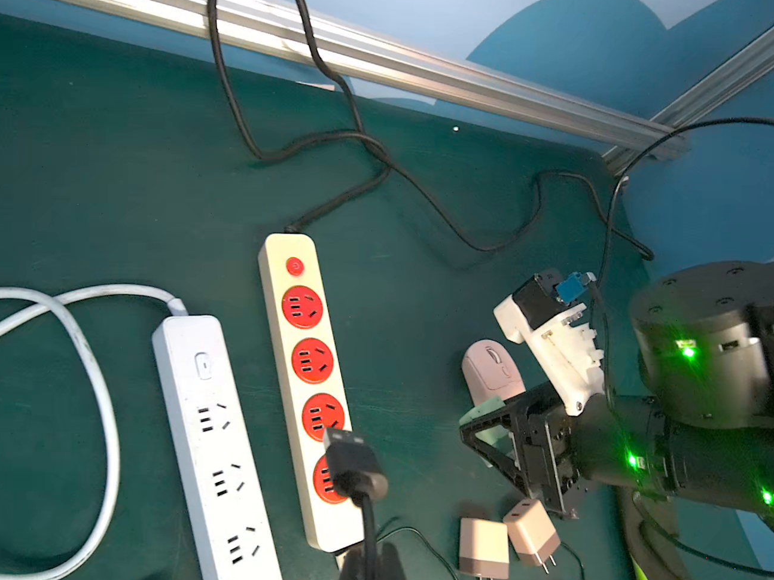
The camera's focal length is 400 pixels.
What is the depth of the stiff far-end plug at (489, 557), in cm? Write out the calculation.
Physical span ≈ 4.6 cm
Opposite edges: (459, 557), (508, 557)
Span in the image = 508 − 459 = 49 px
Depth = focal length × physical span ÷ span in the image = 400 × 4.6 ÷ 49 = 37.6 cm
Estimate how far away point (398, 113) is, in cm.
50.3
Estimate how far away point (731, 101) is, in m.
0.59
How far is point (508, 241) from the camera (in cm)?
52.4
